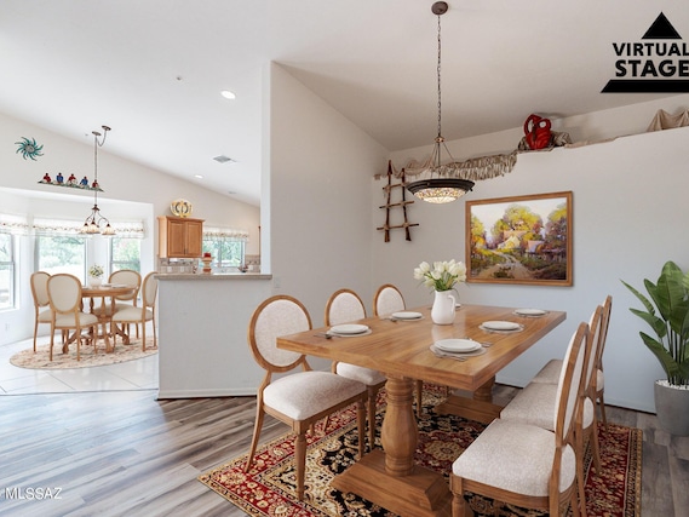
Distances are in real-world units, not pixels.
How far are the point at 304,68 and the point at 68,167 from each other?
4739mm

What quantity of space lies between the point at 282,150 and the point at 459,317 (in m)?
2.09

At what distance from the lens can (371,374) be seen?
241 centimetres

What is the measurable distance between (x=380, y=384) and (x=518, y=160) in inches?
105

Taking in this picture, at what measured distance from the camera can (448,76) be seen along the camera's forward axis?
3.19 meters

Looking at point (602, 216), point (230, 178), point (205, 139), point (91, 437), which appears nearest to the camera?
point (91, 437)

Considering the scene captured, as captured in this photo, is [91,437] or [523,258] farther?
[523,258]

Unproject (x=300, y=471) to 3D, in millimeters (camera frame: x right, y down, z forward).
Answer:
(-215, 1052, 1843)

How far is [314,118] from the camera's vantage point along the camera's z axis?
147 inches

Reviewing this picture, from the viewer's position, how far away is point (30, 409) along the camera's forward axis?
2.97 metres

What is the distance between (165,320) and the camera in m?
3.19

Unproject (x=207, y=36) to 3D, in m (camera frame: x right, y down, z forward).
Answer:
(-1.10, -1.78, 3.00)

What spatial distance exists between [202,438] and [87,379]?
2.10 metres

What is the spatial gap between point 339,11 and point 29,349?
230 inches

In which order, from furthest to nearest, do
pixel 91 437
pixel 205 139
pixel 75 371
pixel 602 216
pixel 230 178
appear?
pixel 230 178 > pixel 205 139 > pixel 75 371 > pixel 602 216 > pixel 91 437

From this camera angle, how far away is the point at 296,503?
6.03ft

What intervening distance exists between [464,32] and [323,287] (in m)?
2.50

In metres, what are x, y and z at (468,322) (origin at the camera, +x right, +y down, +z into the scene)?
(0.82, 0.42, 2.47)

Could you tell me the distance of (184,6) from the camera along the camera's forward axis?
2680mm

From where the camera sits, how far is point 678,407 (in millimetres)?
2573

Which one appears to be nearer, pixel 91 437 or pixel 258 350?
pixel 258 350

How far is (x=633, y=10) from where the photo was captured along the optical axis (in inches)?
92.1

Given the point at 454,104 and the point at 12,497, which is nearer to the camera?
the point at 12,497
